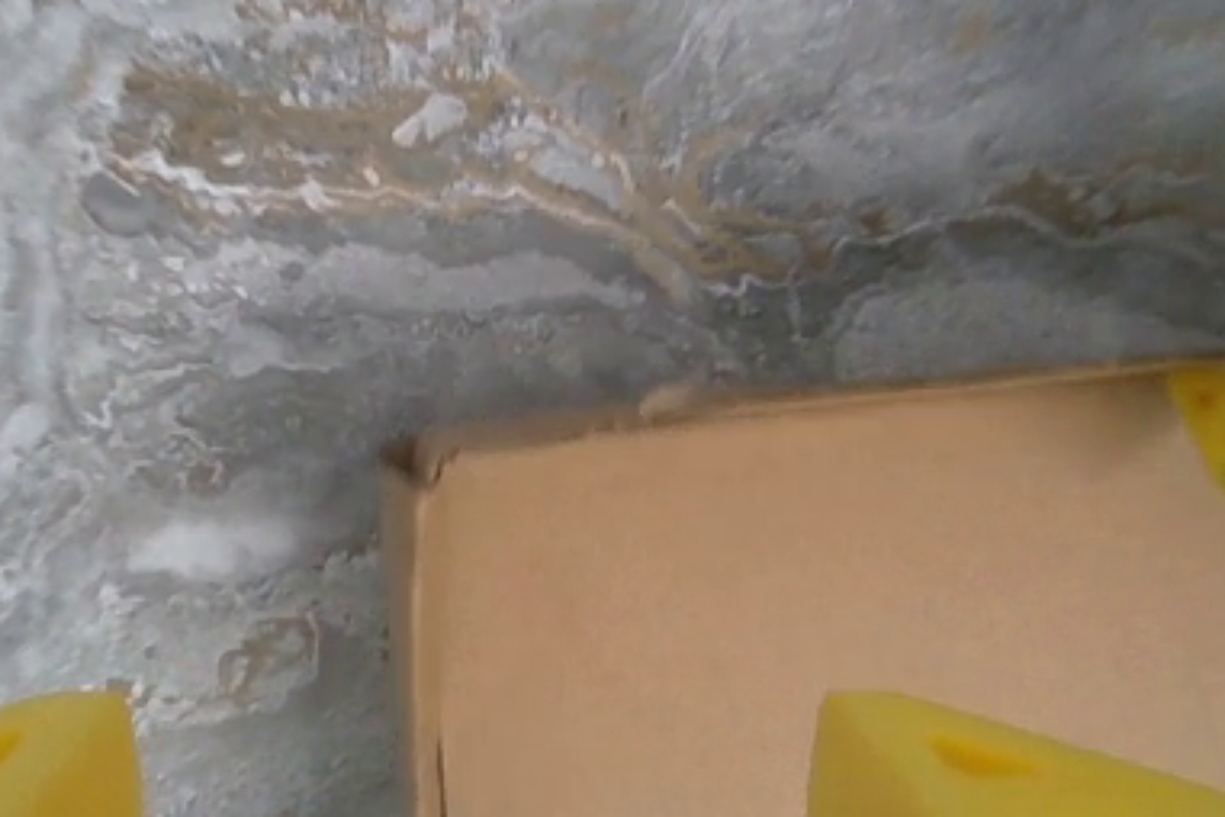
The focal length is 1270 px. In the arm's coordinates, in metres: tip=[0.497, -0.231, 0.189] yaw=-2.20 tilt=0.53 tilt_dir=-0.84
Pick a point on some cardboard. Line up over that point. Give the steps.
Cardboard: pixel (644, 590)
Going straight down, the gripper lands at: (376, 521)
Error right in the image ~ 0.056 m
Error up in the image ~ -0.015 m
Image right, in the arm's axes = (cos(yaw), sin(yaw)) = (cos(-2.20), sin(-2.20)) = (-0.589, -0.808)
Image up, in the arm's axes = (-sin(yaw), cos(yaw)) = (0.808, -0.589)
Move = error right * image right + error up * image up = 0.056 * (-0.589, -0.808) + (-0.015) * (0.808, -0.589) = (-0.045, -0.036) m
Target = tip + move = (0.497, -0.231) + (-0.045, -0.036) = (0.452, -0.267) m
Distance to move = sqrt((-0.045)**2 + (-0.036)**2) = 0.058 m
Lined up before moving (within 0.02 m)? 0.058 >= 0.02, so no
